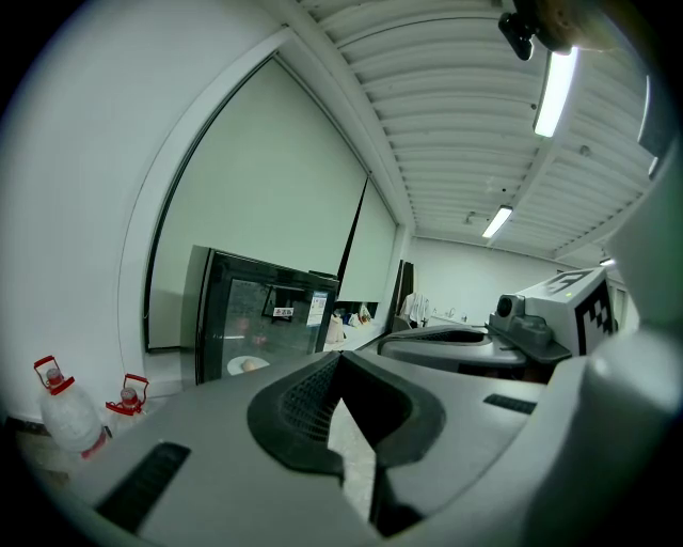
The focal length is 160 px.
What's the distance from my viewpoint to pixel 441,172? Use a full sentence.
Answer:
Pixel 441,172 appears at a camera distance of 1.90 m.
Which is closest to the camera between pixel 334,283 and pixel 342,308? Use a full sentence.
Answer:
Out of pixel 334,283 and pixel 342,308, closest to the camera is pixel 334,283.
how far away is pixel 348,133 from pixel 334,283
Use a full sentence.
Answer:
The 3D distance between pixel 334,283 and pixel 348,133 comes to 1.81 m.
distance camera pixel 382,211
Use a full sentence.
Answer:
Pixel 382,211 lies at roughly 2.63 m from the camera.
Can you tell how far pixel 359,196 is from the camera? Use a full sentence.
Answer:
In this image, the depth of pixel 359,196 is roughly 1.94 m.
How far back from pixel 348,133 is pixel 444,286 along the optical axis? Use a full sentence.
Answer:
Relative to the camera, pixel 444,286 is deeper than pixel 348,133 by 2.14 m.
